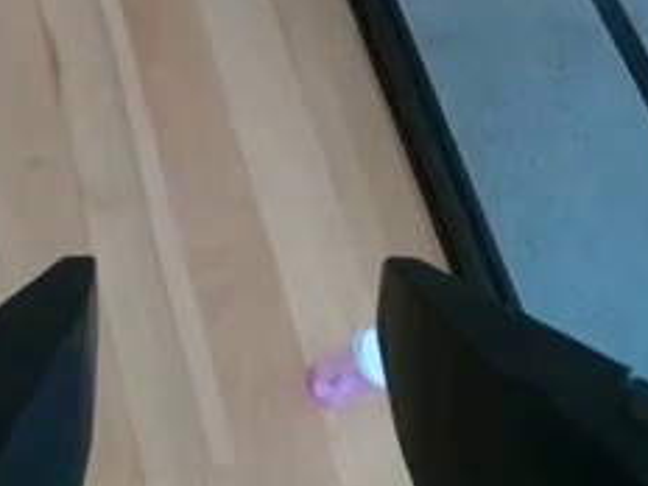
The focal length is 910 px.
For the pink bottle located at [336, 384] and the spot at pixel [643, 336], which is farther from the camera? Answer in a sentence. Comparing the spot at pixel [643, 336] and the pink bottle located at [336, 384], the more distant object is the spot at pixel [643, 336].
Which is nearer to us in this shot, the spot at pixel [314, 417] or the spot at pixel [540, 294]? Answer in a sentence. In this photo, of the spot at pixel [314, 417] and the spot at pixel [540, 294], the one closer to the camera is the spot at pixel [314, 417].
What's the z-distance of the spot at pixel [286, 314] from the camera? A rough figure will do. Answer in a sentence. The distance between the lens and the spot at pixel [286, 314] is 464 mm.
Tell me the distance between the spot at pixel [378, 448] and the pink bottle located at [336, 384]. A rough figure will do. Answer in a sentence. The spot at pixel [378, 448] and the pink bottle located at [336, 384] are 38 mm apart.
How far off is the spot at pixel [79, 236] from whoever took this picture? A rough figure will do. Answer in a sentence. The z-distance from the camera to the spot at pixel [79, 236] is 429 mm.
What's the length of the vector from the spot at pixel [506, 297] to the spot at pixel [286, 314]? A rough figure will do. Answer in a sentence. The actual distance between the spot at pixel [506, 297] and the spot at pixel [286, 314] is close to 120 mm.
what depth is the spot at pixel [378, 448] at
A rough figure will do. Answer in a sentence. Relative to the camera, the spot at pixel [378, 448] sits at a depth of 459 mm.
If I'm looking through this camera, how far away is the spot at pixel [506, 297]? A rough figure will do. Answer in a sentence. The z-distance from the camera to the spot at pixel [506, 297] is 504 mm.
